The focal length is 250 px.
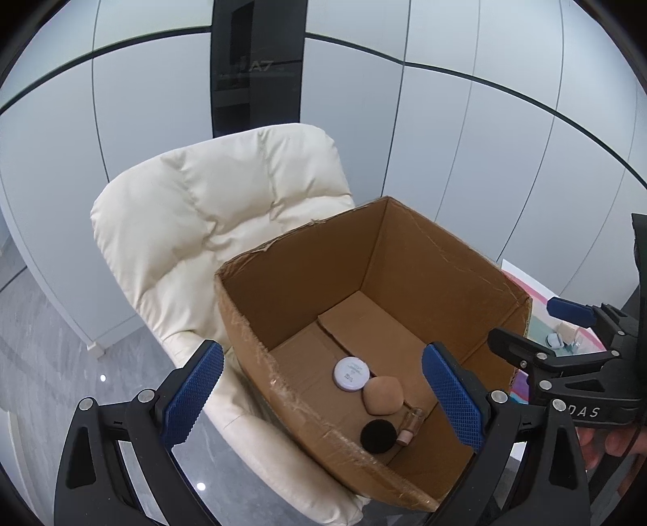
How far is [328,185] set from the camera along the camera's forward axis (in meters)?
0.501

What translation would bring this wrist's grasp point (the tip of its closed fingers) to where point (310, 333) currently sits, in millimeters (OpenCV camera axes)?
(-20, 69, 293)

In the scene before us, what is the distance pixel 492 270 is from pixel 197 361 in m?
0.351

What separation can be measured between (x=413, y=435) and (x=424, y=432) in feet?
0.074

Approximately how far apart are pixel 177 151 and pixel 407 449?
572 millimetres

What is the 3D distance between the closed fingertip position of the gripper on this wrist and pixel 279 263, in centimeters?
16.6

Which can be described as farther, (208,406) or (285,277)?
(285,277)

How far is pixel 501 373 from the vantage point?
198mm

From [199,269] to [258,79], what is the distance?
2.377ft

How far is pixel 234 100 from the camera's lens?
647 mm

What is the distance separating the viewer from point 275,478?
174 mm

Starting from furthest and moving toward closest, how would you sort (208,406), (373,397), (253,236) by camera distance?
(253,236), (373,397), (208,406)

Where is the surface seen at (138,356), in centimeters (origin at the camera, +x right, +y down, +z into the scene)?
(-73.3, 32.9, 75.1)

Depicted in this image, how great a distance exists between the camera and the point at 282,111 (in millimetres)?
795

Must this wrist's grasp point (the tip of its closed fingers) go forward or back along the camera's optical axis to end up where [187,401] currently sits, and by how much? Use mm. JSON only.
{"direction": "back", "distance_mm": 59}

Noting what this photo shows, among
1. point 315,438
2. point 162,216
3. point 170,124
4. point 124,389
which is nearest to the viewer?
point 315,438

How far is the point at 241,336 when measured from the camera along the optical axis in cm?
19.6

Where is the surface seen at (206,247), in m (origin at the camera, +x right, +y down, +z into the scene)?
(-0.197, -0.045, 0.392)

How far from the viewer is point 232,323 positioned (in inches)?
8.12

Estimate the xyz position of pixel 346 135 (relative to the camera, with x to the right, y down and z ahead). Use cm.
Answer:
(12.4, -68.6, 110.0)

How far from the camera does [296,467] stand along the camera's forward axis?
0.192 metres

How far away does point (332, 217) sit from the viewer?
305 mm

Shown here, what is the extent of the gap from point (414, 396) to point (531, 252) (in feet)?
4.052

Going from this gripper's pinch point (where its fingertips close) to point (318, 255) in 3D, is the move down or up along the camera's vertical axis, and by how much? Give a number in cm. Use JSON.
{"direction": "up", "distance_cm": 5.8}

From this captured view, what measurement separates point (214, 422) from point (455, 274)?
37.7 centimetres

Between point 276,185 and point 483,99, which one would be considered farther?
point 483,99

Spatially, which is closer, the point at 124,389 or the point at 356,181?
the point at 124,389
